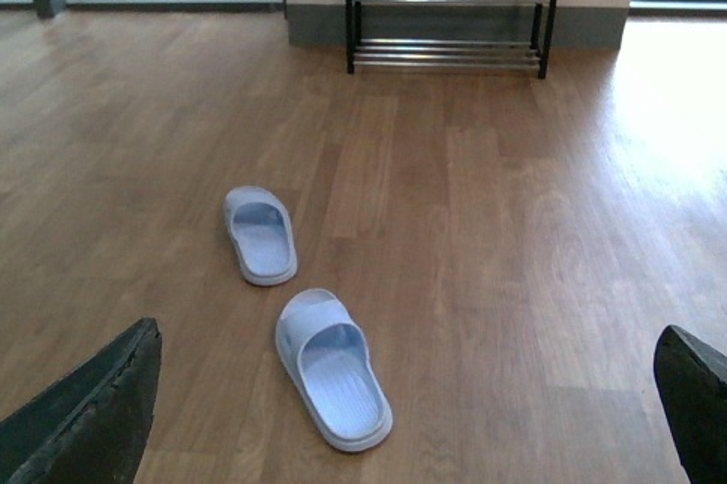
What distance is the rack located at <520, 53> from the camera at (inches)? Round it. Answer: ~67 in
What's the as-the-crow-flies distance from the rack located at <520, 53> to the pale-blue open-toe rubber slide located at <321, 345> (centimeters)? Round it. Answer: ~124 cm
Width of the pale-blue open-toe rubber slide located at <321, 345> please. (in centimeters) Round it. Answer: ~10 cm
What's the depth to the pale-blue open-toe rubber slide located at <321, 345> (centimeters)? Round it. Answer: ~76 cm
